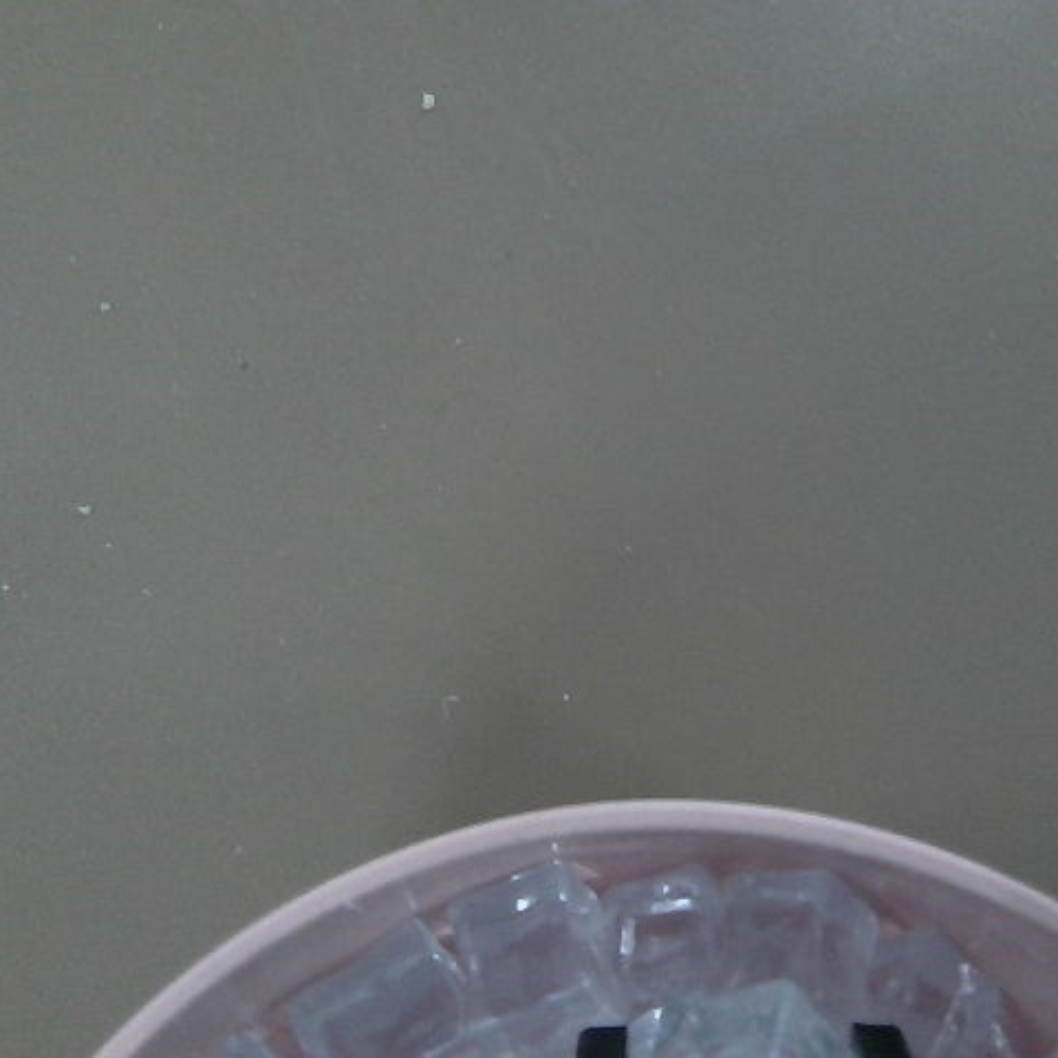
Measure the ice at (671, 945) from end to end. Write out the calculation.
True size ≈ 1.9 cm
Edges: (654, 878), (685, 995)
Size in pixels = sqrt((685 - 654)^2 + (995 - 878)^2) = 121 px
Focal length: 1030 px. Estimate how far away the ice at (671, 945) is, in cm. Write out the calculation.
Distance from the camera = focal length * true size / size in pixels = 1030 * 1.9 / 121 = 16.2 cm
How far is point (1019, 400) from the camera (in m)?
0.236
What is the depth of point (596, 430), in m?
0.238
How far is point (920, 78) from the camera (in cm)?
24.8
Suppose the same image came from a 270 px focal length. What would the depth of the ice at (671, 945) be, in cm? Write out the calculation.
Distance from the camera = focal length * true size / size in pixels = 270 * 1.9 / 121 = 4.2 cm
